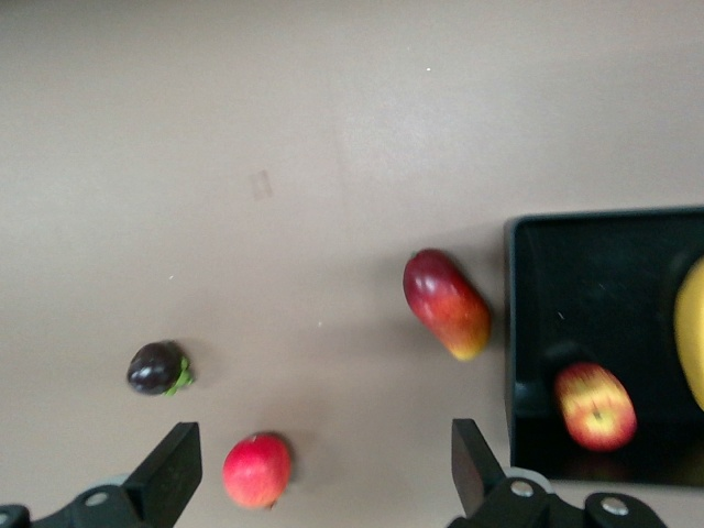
claw tip to the dark fruit at pixel (157,371) distance: 39.9 cm
Up or down in image to aim the fingers at the pomegranate at pixel (257,464): Down
sideways offset of the pomegranate at pixel (257,464) from fingertips: Left 10.1 cm
the apple at pixel (595,404) separation from fingertips: 33.1 cm
the banana at pixel (688,314) L/R of the gripper: Right
axial distance tip to the pomegranate at pixel (257,464): 30.1 cm
